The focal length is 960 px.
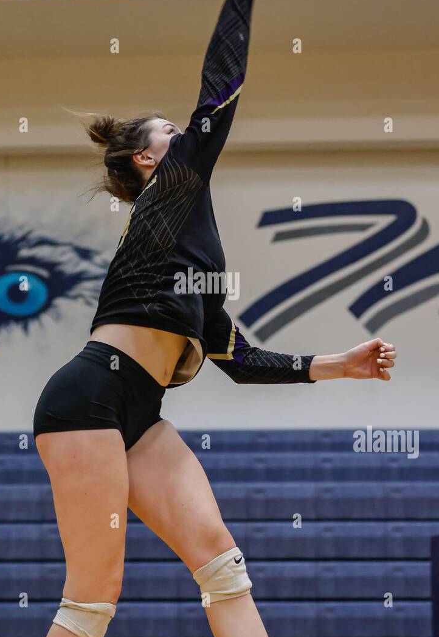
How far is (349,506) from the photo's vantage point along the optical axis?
7218 mm

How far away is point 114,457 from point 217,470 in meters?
4.90

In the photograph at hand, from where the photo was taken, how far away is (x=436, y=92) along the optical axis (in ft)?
26.2

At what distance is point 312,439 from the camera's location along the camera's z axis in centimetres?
750

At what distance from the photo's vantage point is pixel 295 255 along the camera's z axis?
8.05 m

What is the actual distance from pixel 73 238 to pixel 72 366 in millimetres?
5585

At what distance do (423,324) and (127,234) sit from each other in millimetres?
5553

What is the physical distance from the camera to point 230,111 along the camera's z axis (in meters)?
2.69

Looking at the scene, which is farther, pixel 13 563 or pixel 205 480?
pixel 13 563

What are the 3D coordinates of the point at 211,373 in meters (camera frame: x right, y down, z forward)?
(-0.07, 0.45, 7.98)

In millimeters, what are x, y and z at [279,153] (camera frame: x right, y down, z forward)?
(508, -1395, 8171)

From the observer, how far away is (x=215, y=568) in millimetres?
2553

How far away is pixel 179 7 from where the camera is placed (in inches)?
288

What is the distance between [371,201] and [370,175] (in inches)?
8.7

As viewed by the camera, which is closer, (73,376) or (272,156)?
(73,376)

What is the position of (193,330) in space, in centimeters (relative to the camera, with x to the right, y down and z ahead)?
(-7, 3, 267)

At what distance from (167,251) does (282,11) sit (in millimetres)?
5168

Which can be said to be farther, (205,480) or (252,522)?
(252,522)

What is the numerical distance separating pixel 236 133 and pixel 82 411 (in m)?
5.85

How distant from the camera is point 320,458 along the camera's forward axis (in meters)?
7.38

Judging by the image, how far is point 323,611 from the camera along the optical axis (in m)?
6.99
